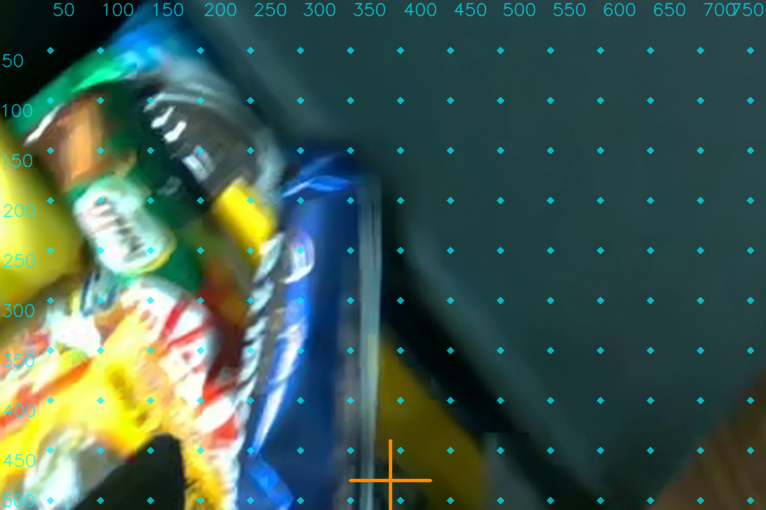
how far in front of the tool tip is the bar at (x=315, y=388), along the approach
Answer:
38 millimetres
